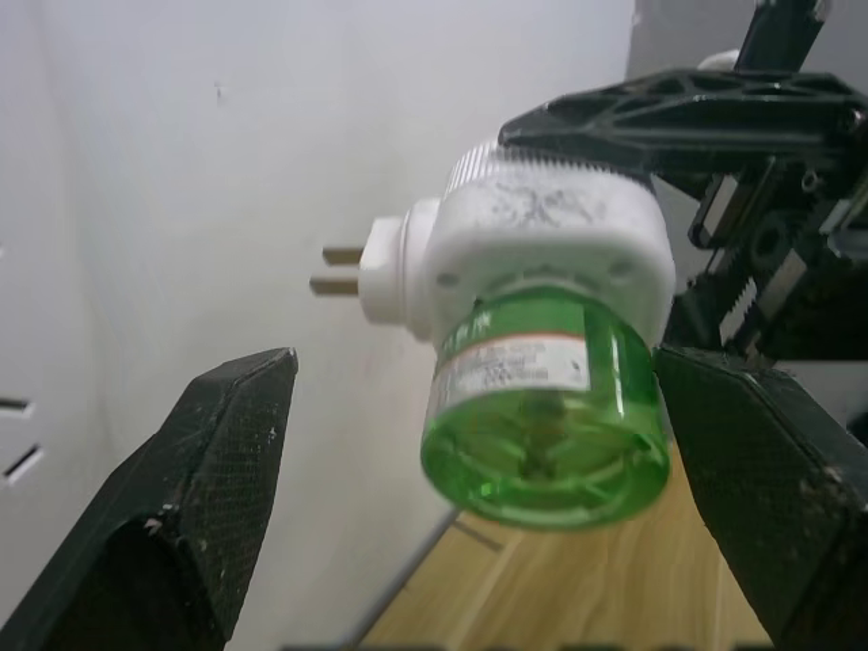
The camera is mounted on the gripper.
Input: Looking at the green liquid bottle, how wide is it (cm)?
Output: About 3.8 cm
Input: Can you tell how far the heater is from the camera (cm)?
Output: About 8.9 cm
